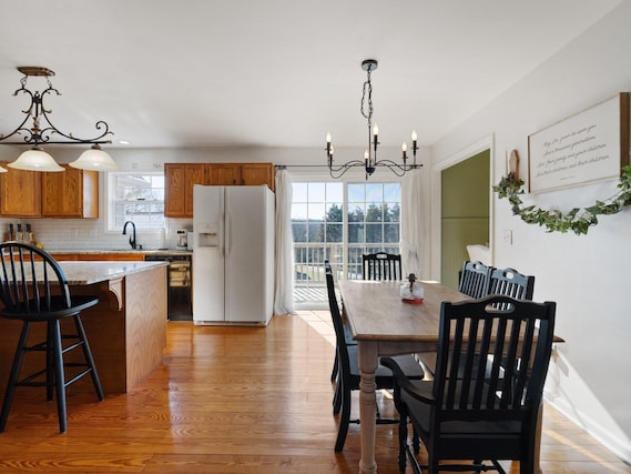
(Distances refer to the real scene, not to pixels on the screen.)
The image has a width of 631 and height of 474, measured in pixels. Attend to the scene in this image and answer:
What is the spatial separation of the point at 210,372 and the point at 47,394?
1103 millimetres

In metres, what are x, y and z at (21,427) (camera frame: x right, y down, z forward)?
(-1.76, 1.14, 2.03)

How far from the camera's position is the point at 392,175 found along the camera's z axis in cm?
481

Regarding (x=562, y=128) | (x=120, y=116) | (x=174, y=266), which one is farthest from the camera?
(x=174, y=266)

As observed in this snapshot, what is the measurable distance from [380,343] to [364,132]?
3186mm

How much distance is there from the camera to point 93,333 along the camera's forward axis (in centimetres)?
248

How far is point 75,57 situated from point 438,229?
166 inches

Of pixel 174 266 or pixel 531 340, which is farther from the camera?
pixel 174 266

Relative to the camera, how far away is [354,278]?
193 inches

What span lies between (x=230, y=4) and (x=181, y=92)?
1341mm

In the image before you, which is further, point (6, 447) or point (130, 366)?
point (130, 366)

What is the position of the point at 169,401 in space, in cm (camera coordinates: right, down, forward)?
(-101, 114, 236)

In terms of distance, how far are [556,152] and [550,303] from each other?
5.23 feet

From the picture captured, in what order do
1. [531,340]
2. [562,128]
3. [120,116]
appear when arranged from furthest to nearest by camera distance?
[120,116], [562,128], [531,340]

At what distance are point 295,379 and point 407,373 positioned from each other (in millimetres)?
1190

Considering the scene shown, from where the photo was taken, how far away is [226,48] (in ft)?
7.42

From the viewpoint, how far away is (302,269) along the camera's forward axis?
195 inches

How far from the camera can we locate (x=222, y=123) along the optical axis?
12.5 feet

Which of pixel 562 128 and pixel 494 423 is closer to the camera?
pixel 494 423

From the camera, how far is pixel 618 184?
1784 millimetres

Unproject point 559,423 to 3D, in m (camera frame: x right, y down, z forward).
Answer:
(1.53, 1.17, 2.16)

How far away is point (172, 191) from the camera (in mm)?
4588

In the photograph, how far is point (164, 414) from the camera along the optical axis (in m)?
2.19
